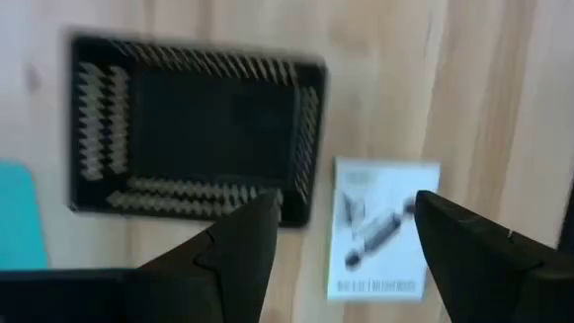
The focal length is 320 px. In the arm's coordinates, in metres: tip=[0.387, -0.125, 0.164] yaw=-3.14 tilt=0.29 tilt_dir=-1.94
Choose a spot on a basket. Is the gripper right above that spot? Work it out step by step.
Basket: at (196, 129)
Spot straight below the gripper: (320, 167)
Gap right in the image ≈ -0.088 m
Gap up in the image ≈ 0.023 m
Image right, in the arm's axes = (cos(yaw), sin(yaw)) = (cos(-3.14), sin(-3.14)) = (-1.000, -0.002)
Image up, in the arm's axes = (-sin(yaw), cos(yaw)) = (0.002, -1.000)
Move = gap right × image right + gap up × image up = -0.088 × (-1.000, -0.002) + 0.023 × (0.002, -1.000) = (0.088, -0.023) m
Target = tip + move = (0.387, -0.125) + (0.088, -0.023) = (0.475, -0.148) m
Length of the move = √(0.088² + (-0.023)²) = 0.091 m
Lined up (within 0.02 m)? 0.091 ≥ 0.02, so no
